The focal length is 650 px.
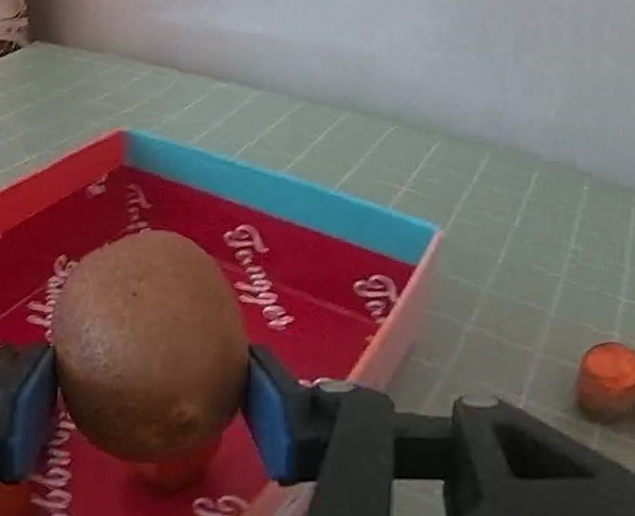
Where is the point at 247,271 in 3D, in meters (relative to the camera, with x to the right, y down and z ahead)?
(-0.034, 0.007, 0.322)

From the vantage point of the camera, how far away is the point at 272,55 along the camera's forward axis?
21.96 inches

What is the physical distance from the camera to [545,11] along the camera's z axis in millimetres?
436

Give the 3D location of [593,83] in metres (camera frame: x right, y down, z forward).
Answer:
(0.208, -0.119, 0.443)

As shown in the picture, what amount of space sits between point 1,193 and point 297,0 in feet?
1.14

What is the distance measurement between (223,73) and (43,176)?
34.1 cm

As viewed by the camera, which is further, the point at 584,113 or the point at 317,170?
the point at 584,113

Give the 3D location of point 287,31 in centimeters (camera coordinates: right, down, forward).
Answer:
(-2.0, -19.2, 54.1)

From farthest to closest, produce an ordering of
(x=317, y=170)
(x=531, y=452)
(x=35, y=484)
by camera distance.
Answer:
(x=317, y=170), (x=35, y=484), (x=531, y=452)

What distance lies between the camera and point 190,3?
571mm

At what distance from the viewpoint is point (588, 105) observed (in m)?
0.45

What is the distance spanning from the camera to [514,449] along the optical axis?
0.284ft

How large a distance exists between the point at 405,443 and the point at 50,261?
0.25 m

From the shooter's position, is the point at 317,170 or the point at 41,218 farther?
the point at 317,170

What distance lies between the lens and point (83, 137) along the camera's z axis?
0.44m

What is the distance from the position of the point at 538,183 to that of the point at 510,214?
5.0cm

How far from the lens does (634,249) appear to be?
0.38 m

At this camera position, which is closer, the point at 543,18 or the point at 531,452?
the point at 531,452

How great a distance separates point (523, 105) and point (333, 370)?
0.30m

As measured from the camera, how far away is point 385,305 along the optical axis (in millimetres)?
296

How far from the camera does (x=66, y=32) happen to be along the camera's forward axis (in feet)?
2.15

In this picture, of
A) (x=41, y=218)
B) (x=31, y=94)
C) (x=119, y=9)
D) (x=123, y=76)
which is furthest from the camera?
(x=119, y=9)

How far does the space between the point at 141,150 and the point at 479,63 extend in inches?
11.17
